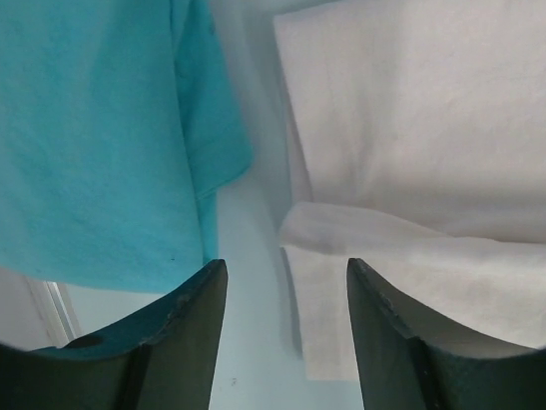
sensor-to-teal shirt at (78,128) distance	183 mm
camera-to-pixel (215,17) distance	179 mm
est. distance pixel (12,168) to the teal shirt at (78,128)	50 mm
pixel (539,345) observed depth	191 mm
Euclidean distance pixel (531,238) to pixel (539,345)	57 mm
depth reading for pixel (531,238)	185 mm
